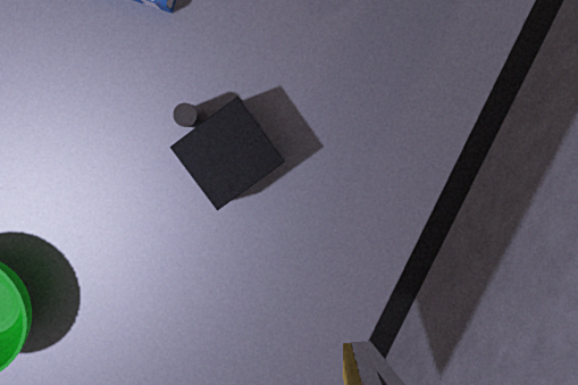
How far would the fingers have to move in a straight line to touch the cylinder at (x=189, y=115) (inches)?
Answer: approx. 12.0 in
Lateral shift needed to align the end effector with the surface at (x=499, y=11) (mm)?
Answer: 220 mm to the right
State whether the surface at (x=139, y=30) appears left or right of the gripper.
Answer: left
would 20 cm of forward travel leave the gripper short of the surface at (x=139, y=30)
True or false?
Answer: true
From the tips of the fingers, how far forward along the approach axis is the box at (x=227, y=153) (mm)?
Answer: approx. 295 mm
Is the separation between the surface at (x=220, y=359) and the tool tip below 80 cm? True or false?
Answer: true
